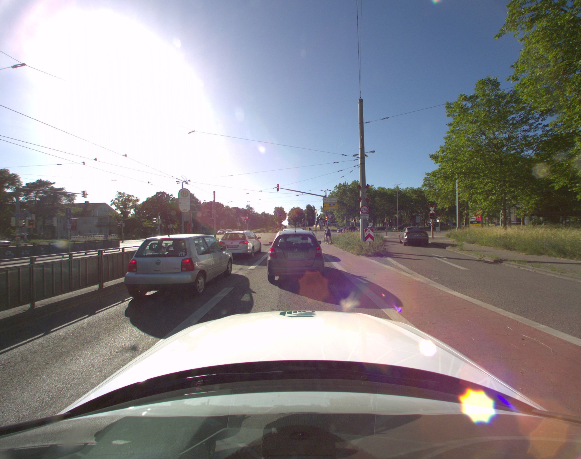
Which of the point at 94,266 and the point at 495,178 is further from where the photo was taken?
the point at 495,178

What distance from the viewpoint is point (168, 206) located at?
64.4 metres

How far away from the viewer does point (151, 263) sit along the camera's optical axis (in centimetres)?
483

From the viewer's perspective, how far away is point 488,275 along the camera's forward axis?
7056 millimetres

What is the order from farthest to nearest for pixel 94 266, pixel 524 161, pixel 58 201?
pixel 58 201 > pixel 524 161 > pixel 94 266

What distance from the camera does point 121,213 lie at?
61427 millimetres

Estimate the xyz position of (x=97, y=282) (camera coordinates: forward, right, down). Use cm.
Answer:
(547, -497, 134)

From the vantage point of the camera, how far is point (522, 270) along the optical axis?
25.2ft

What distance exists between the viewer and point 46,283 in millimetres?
4403

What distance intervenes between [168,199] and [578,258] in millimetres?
78092

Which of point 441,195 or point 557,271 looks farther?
point 441,195

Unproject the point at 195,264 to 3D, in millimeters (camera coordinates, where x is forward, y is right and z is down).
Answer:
(4970, -2262, 826)

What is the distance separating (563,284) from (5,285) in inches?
482

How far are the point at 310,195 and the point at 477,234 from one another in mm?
18241

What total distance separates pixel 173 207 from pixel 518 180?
6968 cm

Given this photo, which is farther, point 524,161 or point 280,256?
point 524,161

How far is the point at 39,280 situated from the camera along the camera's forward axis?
426 centimetres

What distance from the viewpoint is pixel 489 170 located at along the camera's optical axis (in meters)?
22.8

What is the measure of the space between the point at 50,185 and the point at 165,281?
9590 centimetres

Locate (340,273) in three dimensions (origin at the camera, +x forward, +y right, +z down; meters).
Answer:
(7.38, 1.55, 1.52)

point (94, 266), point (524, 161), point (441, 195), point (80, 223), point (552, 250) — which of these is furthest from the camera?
point (80, 223)

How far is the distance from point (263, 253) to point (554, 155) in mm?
26355

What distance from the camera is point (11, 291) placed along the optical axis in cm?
388
